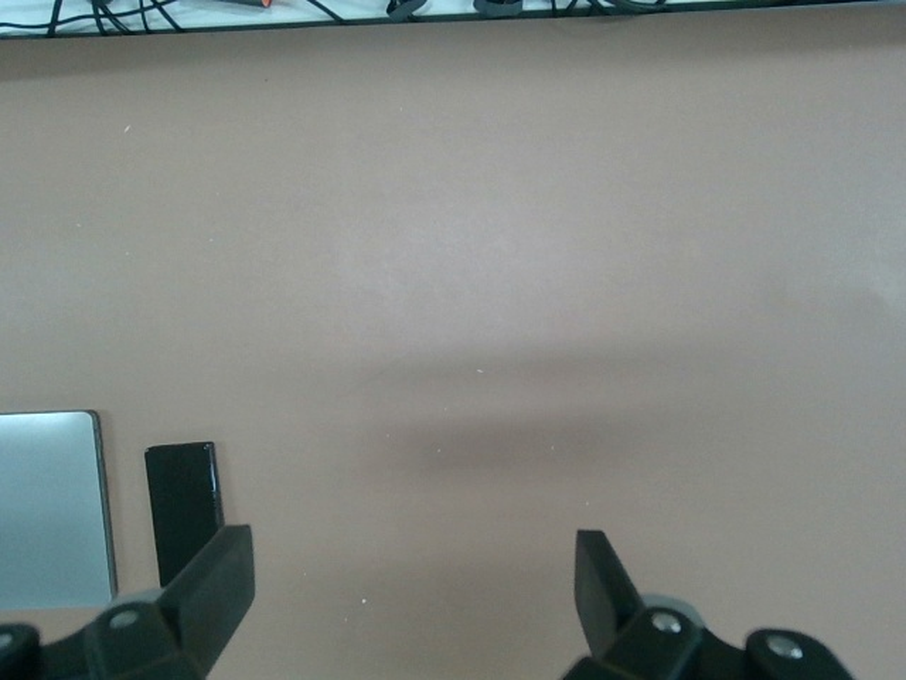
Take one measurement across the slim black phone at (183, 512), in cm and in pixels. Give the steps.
Actual size ~ 7.4 cm
Endpoints: (153, 516), (221, 508)
Size in the image = sqrt((221 - 153)**2 + (516 - 508)**2) = 68 px
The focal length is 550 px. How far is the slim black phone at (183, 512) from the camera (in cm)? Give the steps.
Distance = focal length * actual size / size in the image = 550 * 7.4 / 68 = 59.9 cm
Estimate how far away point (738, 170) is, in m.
0.540
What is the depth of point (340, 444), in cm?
57.2
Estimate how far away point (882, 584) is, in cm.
56.5
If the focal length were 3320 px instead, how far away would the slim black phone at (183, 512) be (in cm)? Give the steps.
Distance = focal length * actual size / size in the image = 3320 * 7.4 / 68 = 361.3 cm
